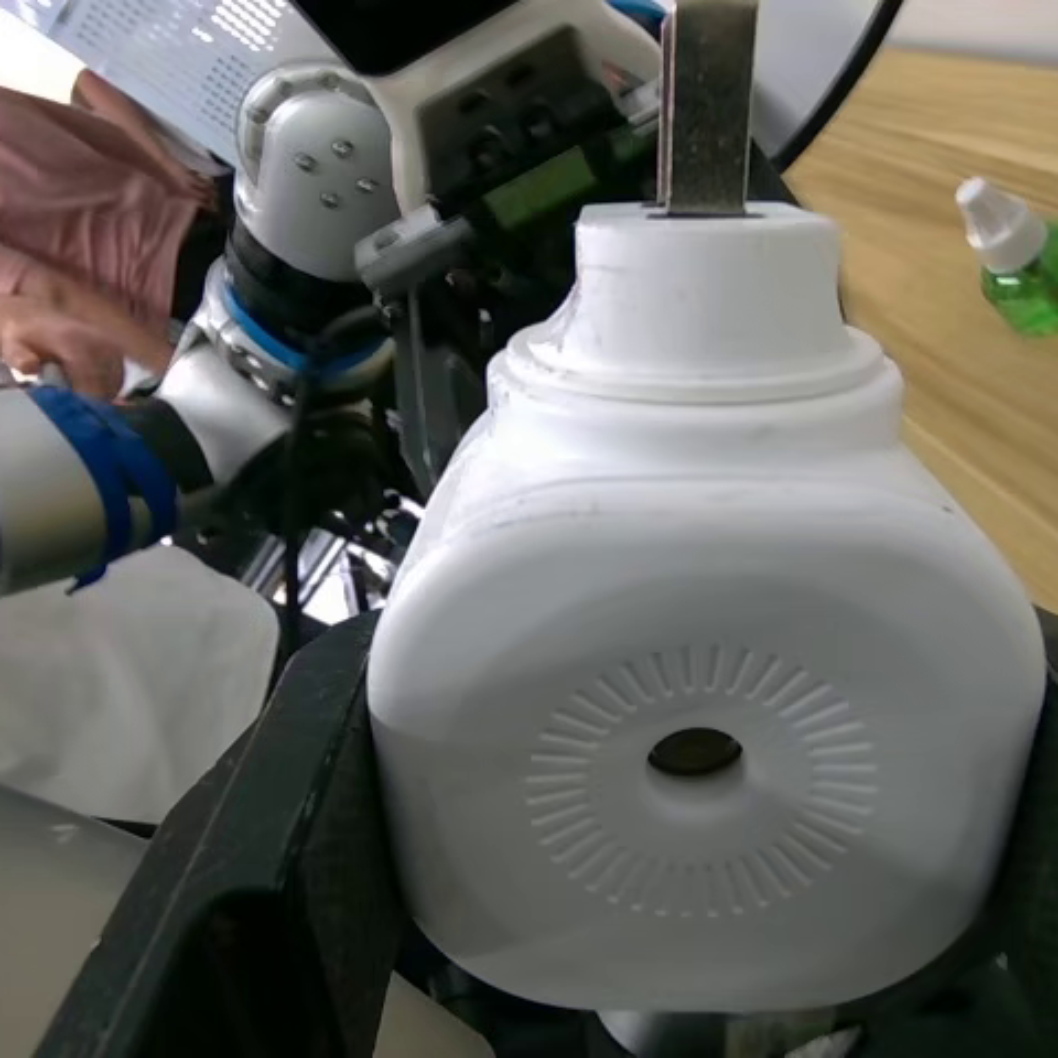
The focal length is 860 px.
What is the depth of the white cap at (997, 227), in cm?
37.6
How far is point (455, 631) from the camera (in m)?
0.066
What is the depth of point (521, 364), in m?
0.075
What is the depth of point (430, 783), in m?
0.073
